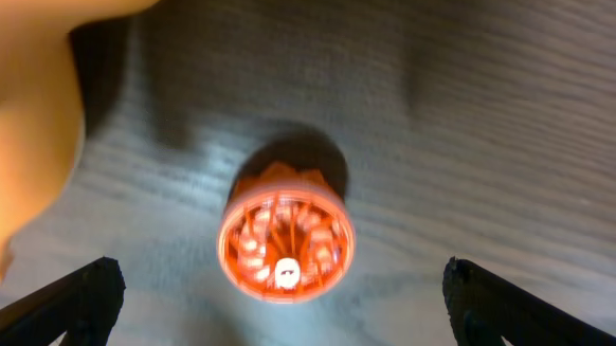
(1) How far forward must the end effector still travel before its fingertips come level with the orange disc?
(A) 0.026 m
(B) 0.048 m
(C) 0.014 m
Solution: A
